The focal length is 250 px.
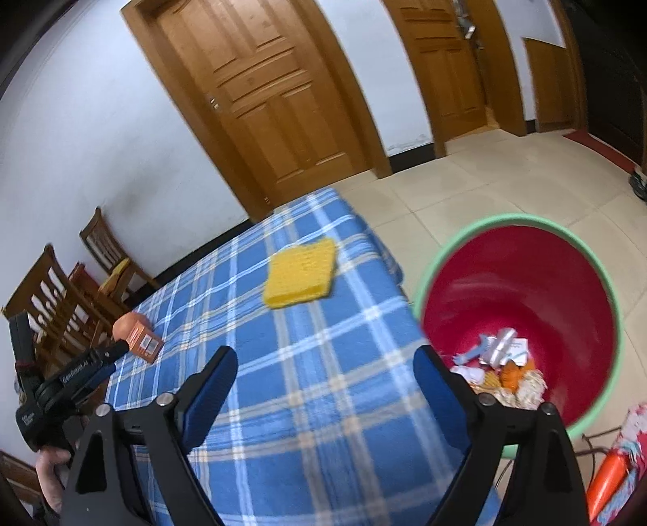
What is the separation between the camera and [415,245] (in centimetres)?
101.6

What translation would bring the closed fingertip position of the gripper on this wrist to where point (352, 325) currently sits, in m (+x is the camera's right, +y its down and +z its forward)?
(0.023, 0.001, 0.082)

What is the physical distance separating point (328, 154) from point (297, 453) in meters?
1.727

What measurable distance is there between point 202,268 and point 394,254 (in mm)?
817

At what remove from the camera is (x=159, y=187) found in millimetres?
1283

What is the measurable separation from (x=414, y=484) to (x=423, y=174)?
1.564 metres

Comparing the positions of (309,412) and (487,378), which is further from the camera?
(487,378)

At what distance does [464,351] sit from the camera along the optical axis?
1.214 ft

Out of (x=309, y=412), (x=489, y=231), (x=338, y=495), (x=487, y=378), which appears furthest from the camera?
(x=487, y=378)

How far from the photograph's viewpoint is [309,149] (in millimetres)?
1519

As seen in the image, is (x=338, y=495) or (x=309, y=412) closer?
(x=338, y=495)

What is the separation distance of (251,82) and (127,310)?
1667 mm

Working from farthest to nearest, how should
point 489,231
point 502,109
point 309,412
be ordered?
point 502,109
point 489,231
point 309,412

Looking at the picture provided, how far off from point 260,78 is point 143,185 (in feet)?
3.366

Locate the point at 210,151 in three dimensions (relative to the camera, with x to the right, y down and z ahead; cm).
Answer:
(-67.5, -77.4, 121.6)

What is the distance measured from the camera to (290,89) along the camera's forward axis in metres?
1.207

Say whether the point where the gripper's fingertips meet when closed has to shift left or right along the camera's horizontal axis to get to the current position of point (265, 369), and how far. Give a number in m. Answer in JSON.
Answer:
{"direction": "left", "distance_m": 0.055}

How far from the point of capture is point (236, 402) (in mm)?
205

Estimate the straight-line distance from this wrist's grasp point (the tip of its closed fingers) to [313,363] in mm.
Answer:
81

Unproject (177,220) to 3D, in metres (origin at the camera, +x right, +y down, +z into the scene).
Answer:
(-1.017, -0.423, 1.475)

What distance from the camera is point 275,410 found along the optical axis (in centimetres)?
18.6

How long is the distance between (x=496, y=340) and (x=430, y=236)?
2.488 feet

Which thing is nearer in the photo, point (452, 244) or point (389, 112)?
point (452, 244)

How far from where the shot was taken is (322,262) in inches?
10.01

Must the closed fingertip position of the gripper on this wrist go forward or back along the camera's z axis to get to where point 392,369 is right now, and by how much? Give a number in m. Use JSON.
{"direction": "forward", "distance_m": 0.042}

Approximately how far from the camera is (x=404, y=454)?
0.127m

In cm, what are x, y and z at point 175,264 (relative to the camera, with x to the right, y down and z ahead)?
(-117.3, -13.3, 171.2)
